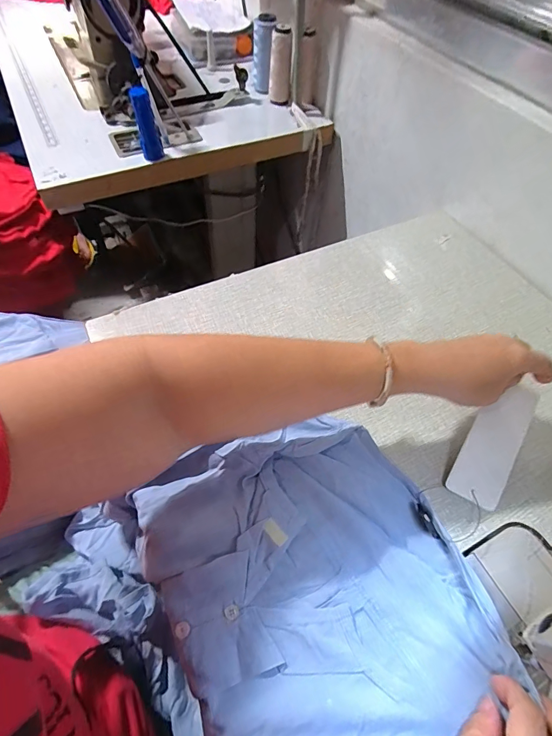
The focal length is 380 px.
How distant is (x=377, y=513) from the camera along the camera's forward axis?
0.33m

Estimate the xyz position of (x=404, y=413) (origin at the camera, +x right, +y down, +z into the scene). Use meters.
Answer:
(0.131, 0.047, 0.393)

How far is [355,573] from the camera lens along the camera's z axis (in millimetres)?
306

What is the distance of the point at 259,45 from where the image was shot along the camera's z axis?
0.74 meters

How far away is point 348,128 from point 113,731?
2.936 ft

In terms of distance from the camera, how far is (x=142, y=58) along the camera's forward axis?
1.877ft

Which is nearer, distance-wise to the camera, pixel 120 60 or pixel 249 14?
pixel 120 60

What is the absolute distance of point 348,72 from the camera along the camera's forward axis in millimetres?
677

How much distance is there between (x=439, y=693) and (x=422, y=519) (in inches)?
4.57

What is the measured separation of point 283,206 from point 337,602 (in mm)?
1114

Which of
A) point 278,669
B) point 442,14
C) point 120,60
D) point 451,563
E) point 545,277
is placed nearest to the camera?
point 278,669

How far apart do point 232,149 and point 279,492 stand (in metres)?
0.60

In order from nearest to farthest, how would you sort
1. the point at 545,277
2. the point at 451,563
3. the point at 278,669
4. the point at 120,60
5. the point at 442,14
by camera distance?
the point at 278,669, the point at 451,563, the point at 545,277, the point at 442,14, the point at 120,60

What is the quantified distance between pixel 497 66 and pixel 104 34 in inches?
24.27

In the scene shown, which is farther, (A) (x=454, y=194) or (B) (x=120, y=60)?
(B) (x=120, y=60)

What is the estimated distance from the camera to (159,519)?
0.32m

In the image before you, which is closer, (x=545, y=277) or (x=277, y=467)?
(x=277, y=467)

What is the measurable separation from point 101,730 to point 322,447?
29.7 cm

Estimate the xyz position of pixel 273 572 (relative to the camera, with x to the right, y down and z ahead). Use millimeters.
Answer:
(-2, 162, 303)

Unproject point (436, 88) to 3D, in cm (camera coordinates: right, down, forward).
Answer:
(22.2, -38.8, 53.3)

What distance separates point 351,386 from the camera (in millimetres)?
278

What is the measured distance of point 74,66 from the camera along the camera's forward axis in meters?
0.80

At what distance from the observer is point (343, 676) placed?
0.884 feet
